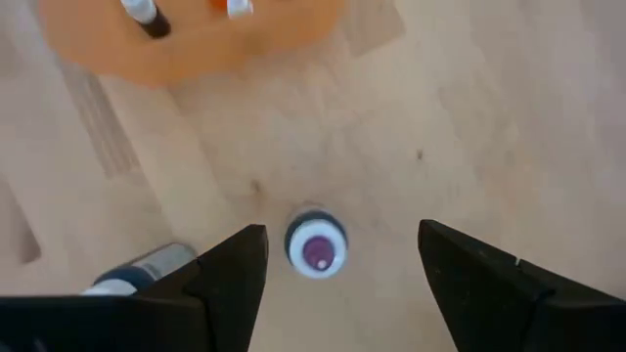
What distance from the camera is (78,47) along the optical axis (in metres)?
0.18

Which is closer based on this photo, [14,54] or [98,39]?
[98,39]

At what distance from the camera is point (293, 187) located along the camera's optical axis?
245mm

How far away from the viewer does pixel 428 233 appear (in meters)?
0.10

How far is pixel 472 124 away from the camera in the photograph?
0.26 metres

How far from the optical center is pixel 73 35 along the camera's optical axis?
182 millimetres

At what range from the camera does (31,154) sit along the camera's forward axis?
0.23 meters

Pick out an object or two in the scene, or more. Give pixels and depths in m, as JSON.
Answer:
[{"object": "purple-topped bottle", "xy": [317, 245], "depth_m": 0.146}]

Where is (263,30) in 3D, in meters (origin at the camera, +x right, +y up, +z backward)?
(-0.034, 0.096, -0.205)

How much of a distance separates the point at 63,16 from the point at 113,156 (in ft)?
0.32

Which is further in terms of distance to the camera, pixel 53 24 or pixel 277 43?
pixel 277 43

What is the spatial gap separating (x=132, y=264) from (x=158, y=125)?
10.8 cm

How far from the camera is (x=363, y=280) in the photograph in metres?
0.24

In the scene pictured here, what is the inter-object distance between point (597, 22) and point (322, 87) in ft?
0.80

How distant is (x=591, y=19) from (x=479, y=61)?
0.351 feet

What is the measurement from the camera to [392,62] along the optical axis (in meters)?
0.26

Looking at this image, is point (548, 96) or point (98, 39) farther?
point (548, 96)

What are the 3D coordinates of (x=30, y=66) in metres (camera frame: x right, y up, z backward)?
(-0.215, 0.084, -0.236)
